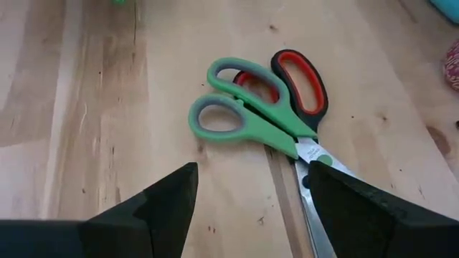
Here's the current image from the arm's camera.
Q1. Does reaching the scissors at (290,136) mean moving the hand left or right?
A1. right

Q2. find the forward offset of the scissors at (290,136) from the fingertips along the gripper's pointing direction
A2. around 0.067 meters

